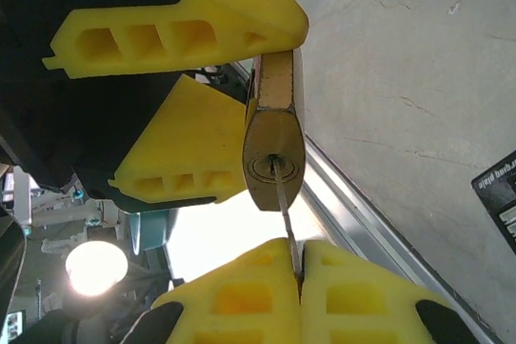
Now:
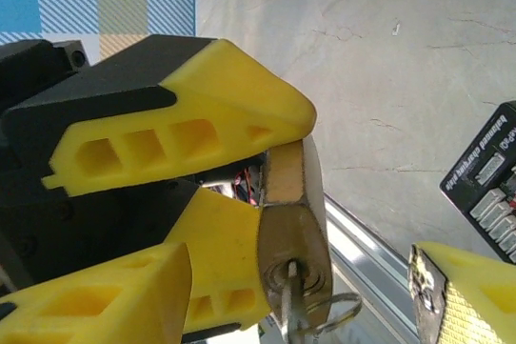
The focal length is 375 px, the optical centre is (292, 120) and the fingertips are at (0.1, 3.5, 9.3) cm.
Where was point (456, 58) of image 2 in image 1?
out of view
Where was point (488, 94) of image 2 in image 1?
out of view
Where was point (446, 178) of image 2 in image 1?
[481, 176]
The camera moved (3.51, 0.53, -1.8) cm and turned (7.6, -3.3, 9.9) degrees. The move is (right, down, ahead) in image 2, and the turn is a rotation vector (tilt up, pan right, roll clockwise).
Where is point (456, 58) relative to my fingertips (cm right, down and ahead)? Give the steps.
In image 1: out of view, so can't triangulate
Depth by eye ≈ 22.6 cm
Right of the camera = (x - centre x) * depth / focal length = (456 - 292) * 22.6 / 375 = 9.9 cm
Down from the camera = (y - centre y) * depth / focal length = (58 - 120) * 22.6 / 375 = -3.7 cm
From the fingertips = (right, down, depth) - fingertips = (9.9, -3.7, 22.6) - (0.1, 3.5, 9.3) = (9.8, -7.2, 13.3) cm
Would the fingertips close on that exact spot? no
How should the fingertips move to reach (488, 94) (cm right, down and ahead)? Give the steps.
In image 1: out of view, so can't triangulate
Depth by eye ≈ 21.0 cm
Right of the camera = (x - centre x) * depth / focal length = (488 - 292) * 21.0 / 375 = 11.0 cm
Down from the camera = (y - centre y) * depth / focal length = (94 - 120) * 21.0 / 375 = -1.5 cm
From the fingertips = (right, down, depth) - fingertips = (11.0, -1.5, 21.0) - (0.1, 3.5, 9.3) = (10.9, -5.0, 11.7) cm
Would the fingertips close on that exact spot? no
